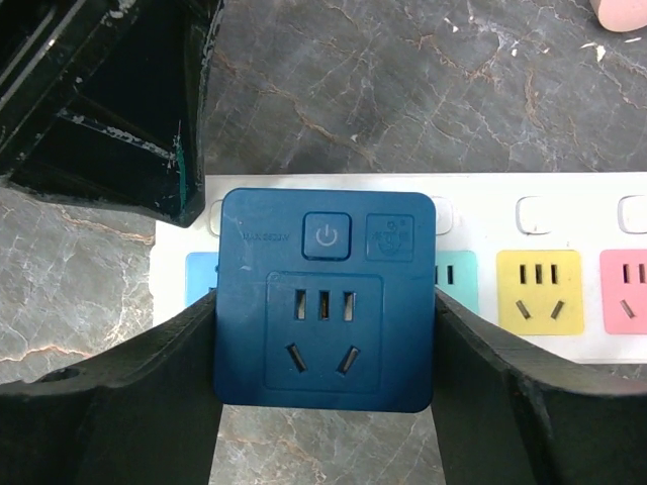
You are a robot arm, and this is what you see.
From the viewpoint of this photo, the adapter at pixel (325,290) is 116 millimeters away.
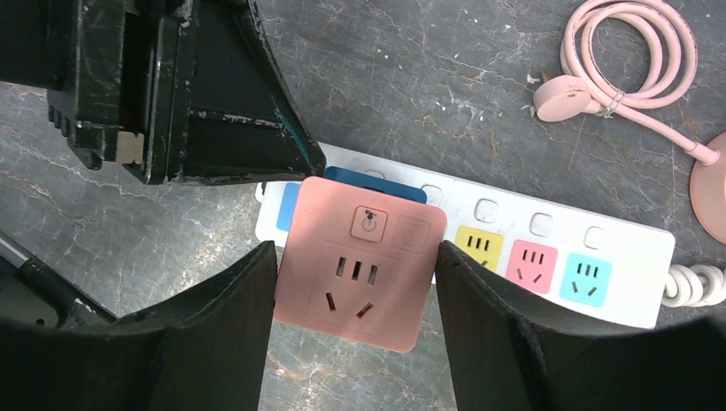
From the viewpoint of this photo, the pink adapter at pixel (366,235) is 141 millimeters away.
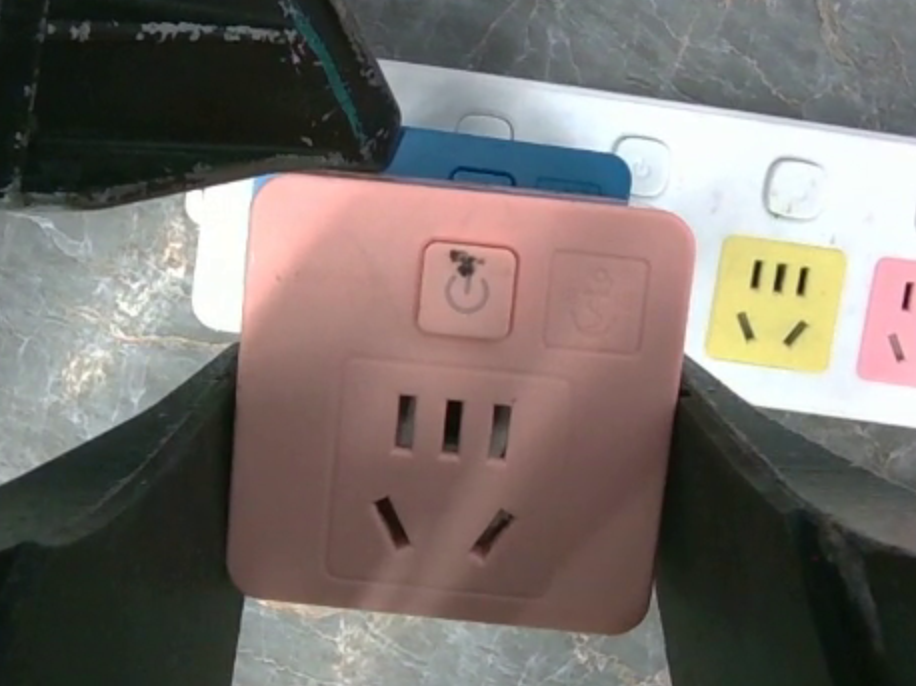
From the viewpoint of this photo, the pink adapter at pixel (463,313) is 115 millimeters away.
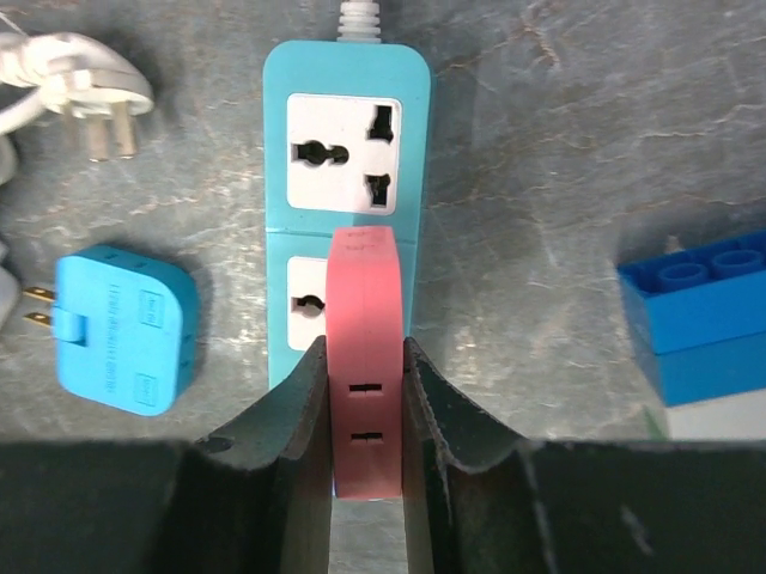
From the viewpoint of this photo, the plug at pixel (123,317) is 203 millimeters away.
